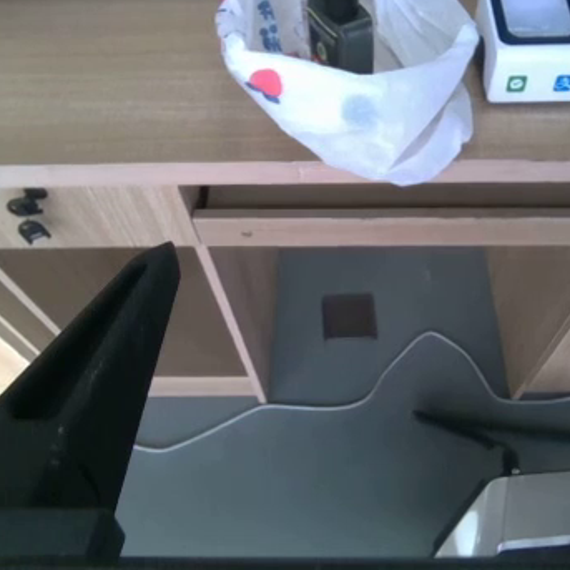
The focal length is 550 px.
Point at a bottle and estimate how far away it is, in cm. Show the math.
Location: (339, 19)
Endpoints: (309, 23), (371, 23)
Span in pixels = 371 − 309 = 62 px
Actual span ≈ 5.4 cm
Distance = focal length × actual span ÷ span in pixels = 550 × 5.4 ÷ 62 = 47.9 cm
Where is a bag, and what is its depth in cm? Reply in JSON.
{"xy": [383, 123], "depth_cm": 43.5}
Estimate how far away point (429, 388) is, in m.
1.123
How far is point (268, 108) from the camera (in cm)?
44.5
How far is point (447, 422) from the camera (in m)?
1.077
